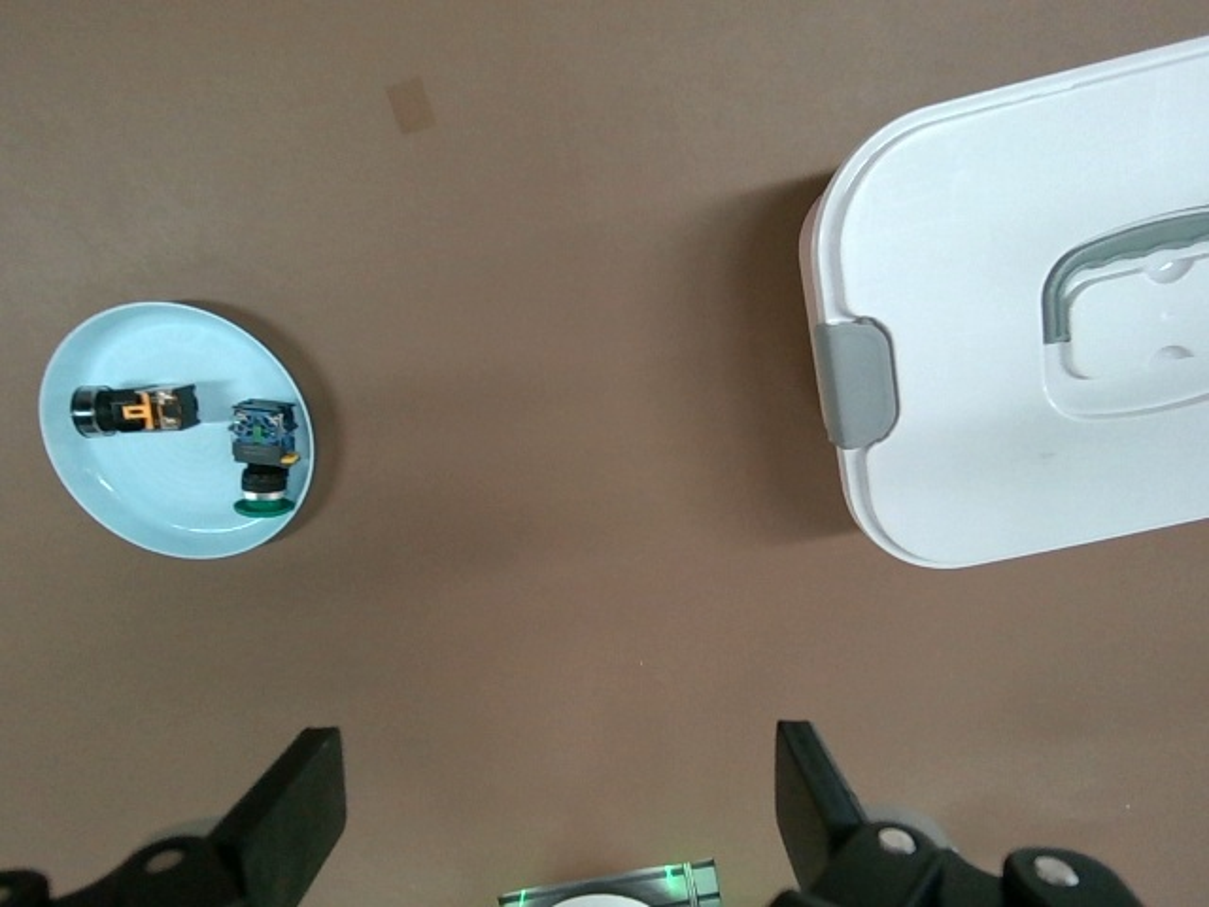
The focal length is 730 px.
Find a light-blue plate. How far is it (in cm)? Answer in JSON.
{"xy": [161, 490], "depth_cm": 53.2}
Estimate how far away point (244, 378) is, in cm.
50.8
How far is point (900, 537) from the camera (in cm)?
39.0
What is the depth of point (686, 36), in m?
0.451
